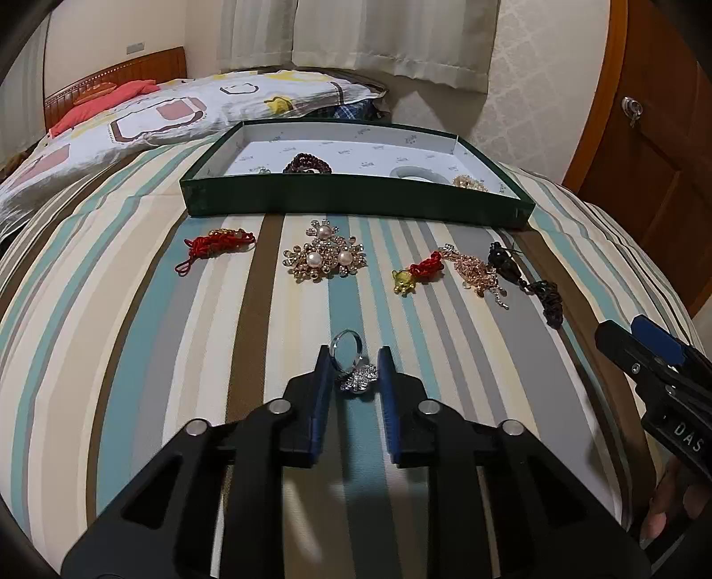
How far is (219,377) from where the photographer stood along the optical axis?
0.12m

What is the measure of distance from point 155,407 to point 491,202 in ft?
0.95

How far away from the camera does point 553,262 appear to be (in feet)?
0.72

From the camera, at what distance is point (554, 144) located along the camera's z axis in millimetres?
610

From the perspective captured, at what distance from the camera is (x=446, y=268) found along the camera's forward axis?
0.19 metres

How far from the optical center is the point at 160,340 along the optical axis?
12.2 cm

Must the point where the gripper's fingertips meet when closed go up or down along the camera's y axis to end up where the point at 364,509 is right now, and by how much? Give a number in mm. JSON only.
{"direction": "down", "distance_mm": 54}

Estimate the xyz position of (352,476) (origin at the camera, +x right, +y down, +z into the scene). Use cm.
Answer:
(-0.1, 7.7, 9.3)

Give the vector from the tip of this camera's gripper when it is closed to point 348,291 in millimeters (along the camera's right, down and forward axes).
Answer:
(-4, -32, 34)

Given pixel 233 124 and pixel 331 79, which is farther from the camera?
pixel 331 79

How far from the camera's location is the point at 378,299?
163 mm

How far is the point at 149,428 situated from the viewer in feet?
0.29

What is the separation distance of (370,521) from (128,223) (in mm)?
292

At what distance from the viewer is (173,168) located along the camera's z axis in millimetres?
277

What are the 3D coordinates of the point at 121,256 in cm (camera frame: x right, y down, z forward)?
(-19.0, -2.5, 16.0)

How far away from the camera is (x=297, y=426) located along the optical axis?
7.2 centimetres

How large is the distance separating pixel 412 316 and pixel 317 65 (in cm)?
118.8

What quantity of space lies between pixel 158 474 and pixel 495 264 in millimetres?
229

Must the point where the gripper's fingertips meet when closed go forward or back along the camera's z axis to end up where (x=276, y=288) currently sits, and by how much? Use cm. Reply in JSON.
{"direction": "forward", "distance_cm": 2.9}

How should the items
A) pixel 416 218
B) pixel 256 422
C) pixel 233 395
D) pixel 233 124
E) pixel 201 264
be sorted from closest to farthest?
pixel 256 422 → pixel 233 395 → pixel 201 264 → pixel 416 218 → pixel 233 124

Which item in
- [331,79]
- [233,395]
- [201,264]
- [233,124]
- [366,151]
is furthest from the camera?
[331,79]

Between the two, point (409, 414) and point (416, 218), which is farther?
point (416, 218)

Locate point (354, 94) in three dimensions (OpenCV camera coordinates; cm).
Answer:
(-0.3, -66.7, 78.0)

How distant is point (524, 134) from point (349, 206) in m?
0.82

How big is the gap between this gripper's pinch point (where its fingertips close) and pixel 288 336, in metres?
0.04

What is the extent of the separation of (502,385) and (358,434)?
0.274 ft

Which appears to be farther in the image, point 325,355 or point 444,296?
point 444,296
